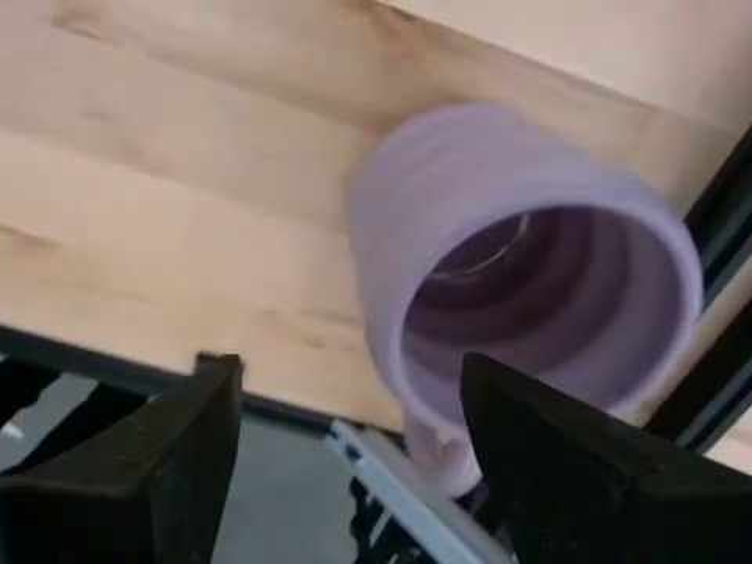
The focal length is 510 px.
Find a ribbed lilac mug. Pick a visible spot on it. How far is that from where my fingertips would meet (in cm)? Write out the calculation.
Where the fingertips would meet: at (357, 371), depth ≈ 10.9 cm
Ribbed lilac mug: at (492, 188), depth ≈ 12.2 cm
Ahead = object depth - fingertip depth = 12.2 - 10.9 = 1.3 cm
Right of the fingertips ≈ 3.4 cm
Down from the fingertips ≈ -4.2 cm
Straight-line distance = √(ahead² + right² + down²) = √(1.3² + 3.4² + (-4.2)²) = 5.6 cm
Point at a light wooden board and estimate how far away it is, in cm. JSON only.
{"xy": [88, 154], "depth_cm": 21.3}
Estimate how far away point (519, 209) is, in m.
0.115
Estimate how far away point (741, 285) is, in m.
0.223
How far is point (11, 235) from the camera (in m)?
0.231
